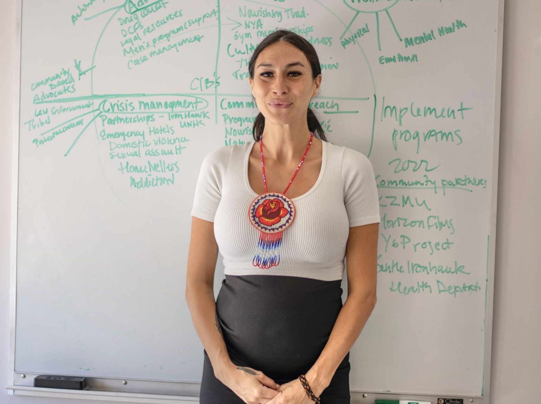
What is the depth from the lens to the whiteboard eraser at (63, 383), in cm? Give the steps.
Opposite edges: (33, 380), (86, 383)
Real size across the view ≈ 19.6 cm
Apparent size = √((86 − 33)² + (383 − 380)²) = 53 px
Focal length ≈ 430 px
Depth = focal length × real size / apparent size = 430 × 19.6 / 53 = 159.0 cm
